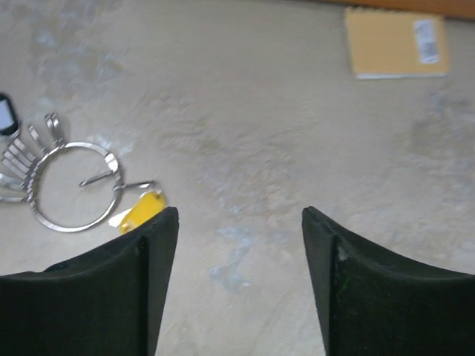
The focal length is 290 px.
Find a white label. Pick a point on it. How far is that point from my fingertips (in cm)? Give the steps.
Where the fingertips would meet: at (240, 212), depth ~ 15.0 cm
White label: at (424, 27), depth ~ 31.1 cm
Forward = object depth - fingertip depth = 31.1 - 15.0 = 16.1 cm
Right of the fingertips ~ 19.8 cm
Down from the fingertips ~ -18.2 cm
Total distance = sqrt(forward**2 + right**2 + down**2) = sqrt(16.1**2 + 19.8**2 + (-18.2)**2) = 31.3 cm
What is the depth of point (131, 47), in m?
0.30
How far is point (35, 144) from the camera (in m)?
0.28
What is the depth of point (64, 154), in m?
0.28
